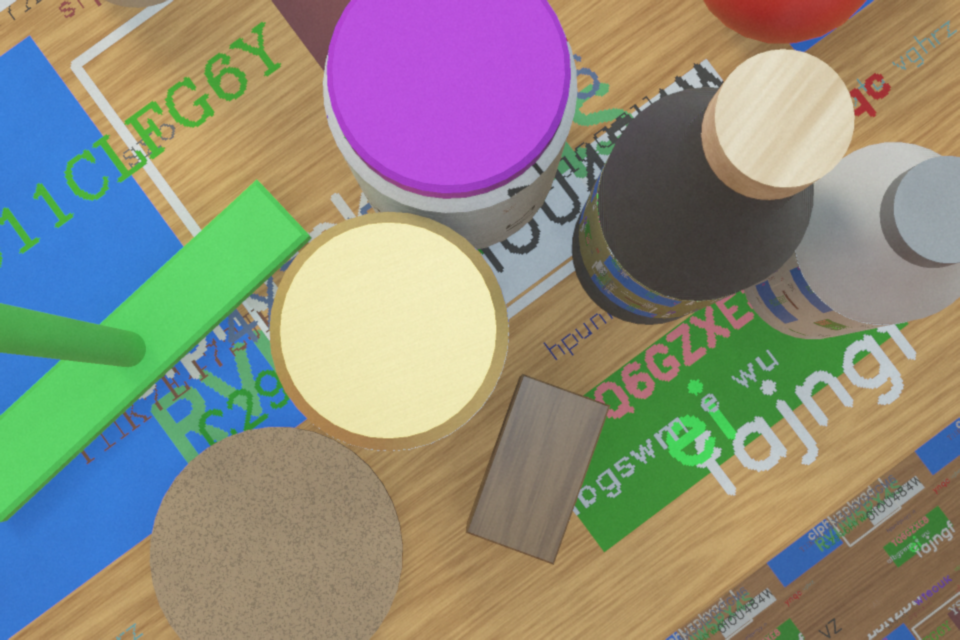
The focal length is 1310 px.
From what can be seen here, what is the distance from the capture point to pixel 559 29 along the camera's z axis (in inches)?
15.27

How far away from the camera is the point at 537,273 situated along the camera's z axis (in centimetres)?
51.1

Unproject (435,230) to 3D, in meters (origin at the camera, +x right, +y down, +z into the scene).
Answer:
(-0.014, -0.028, 0.402)

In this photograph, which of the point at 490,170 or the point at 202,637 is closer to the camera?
the point at 490,170

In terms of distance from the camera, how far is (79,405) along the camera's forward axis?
495mm

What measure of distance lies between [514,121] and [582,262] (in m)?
0.101

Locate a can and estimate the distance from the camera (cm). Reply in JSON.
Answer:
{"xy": [389, 331], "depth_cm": 39.9}

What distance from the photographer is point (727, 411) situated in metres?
0.507

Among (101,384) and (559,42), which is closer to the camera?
(559,42)

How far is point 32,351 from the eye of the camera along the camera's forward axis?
38.1 cm

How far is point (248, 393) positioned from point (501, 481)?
0.112 metres

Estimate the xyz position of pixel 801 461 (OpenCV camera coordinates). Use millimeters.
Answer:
(125, 55, 506)

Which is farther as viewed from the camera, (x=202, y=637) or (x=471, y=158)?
(x=202, y=637)

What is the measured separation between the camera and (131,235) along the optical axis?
0.512 m

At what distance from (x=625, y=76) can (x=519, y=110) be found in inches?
5.61

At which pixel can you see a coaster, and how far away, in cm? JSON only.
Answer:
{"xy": [276, 541], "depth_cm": 50.0}

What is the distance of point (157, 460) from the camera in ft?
1.660

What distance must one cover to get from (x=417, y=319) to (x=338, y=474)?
123 millimetres

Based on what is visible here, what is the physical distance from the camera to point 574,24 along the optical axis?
20.36 inches
